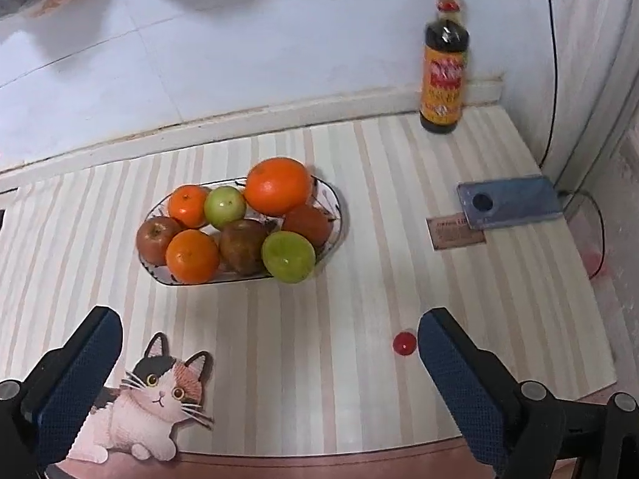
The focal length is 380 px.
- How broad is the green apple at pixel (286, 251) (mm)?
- The width across the green apple at pixel (286, 251) works out to 61 millimetres.
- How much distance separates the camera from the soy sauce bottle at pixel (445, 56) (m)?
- The soy sauce bottle at pixel (445, 56) is at a depth of 0.431 metres.
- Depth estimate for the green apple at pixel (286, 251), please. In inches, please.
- In this image, the depth of the green apple at pixel (286, 251) is roughly 15.7 inches.
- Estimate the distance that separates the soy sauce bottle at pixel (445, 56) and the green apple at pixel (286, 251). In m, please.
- The real-world distance between the soy sauce bottle at pixel (445, 56) and the green apple at pixel (286, 251) is approximately 0.328 metres.
